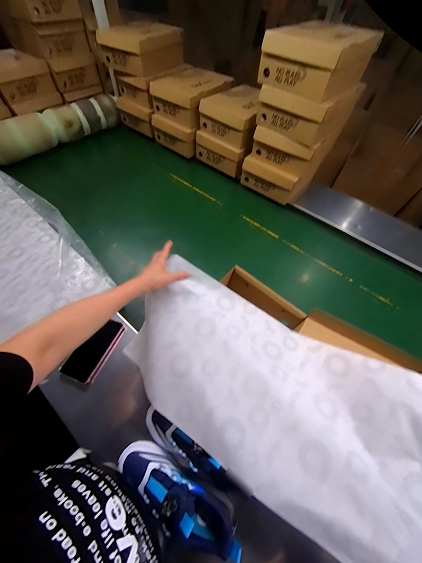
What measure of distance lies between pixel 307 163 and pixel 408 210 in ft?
3.79

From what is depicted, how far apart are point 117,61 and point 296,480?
1615mm

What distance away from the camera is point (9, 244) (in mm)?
703

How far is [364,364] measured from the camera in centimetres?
41.3

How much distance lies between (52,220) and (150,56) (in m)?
0.90

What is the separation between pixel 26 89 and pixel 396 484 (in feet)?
6.10

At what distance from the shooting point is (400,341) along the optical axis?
68.8 cm

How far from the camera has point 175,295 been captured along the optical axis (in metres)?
0.52

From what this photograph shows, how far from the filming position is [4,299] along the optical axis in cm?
58.9

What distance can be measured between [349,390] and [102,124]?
1.60 m

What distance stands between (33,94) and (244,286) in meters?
1.45

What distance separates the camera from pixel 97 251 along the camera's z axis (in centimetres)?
82.5

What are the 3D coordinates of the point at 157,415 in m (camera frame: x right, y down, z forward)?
(-0.111, 0.275, 0.449)

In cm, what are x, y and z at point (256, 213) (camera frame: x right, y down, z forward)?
(22.2, -33.3, 107.1)

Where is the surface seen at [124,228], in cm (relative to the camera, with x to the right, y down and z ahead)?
(-35.8, -22.0, 90.5)

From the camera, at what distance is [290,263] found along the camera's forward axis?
82.7 cm

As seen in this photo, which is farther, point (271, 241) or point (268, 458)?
point (271, 241)

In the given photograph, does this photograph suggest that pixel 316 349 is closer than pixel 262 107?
Yes

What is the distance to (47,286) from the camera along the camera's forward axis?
0.60m

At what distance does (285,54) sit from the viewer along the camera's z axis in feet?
2.08

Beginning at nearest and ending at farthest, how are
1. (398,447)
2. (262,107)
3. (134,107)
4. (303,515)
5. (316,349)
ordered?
(303,515) → (398,447) → (316,349) → (262,107) → (134,107)

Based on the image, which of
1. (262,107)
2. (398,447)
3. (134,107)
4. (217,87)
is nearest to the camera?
(398,447)

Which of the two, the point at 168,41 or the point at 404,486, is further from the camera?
the point at 168,41
